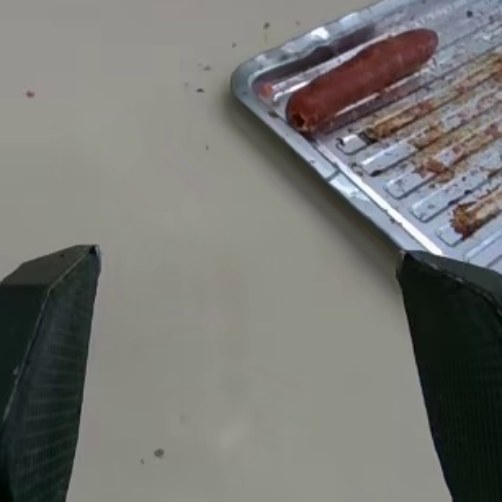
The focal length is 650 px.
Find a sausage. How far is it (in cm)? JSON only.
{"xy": [393, 58], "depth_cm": 26.9}
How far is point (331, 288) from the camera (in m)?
0.21
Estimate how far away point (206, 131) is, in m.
0.25
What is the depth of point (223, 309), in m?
0.20
